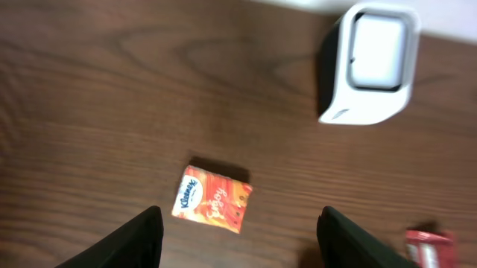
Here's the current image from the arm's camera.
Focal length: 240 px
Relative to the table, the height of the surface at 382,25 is 88 millimetres.
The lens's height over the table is 291 millimetres.
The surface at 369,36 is 83 millimetres above the table.
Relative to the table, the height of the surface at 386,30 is 86 millimetres.
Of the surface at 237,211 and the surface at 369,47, the surface at 237,211 is lower.
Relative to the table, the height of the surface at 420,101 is 0 millimetres.
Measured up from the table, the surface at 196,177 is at 27 millimetres.
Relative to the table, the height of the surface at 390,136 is 0 millimetres.
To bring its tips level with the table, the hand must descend 192 millimetres.
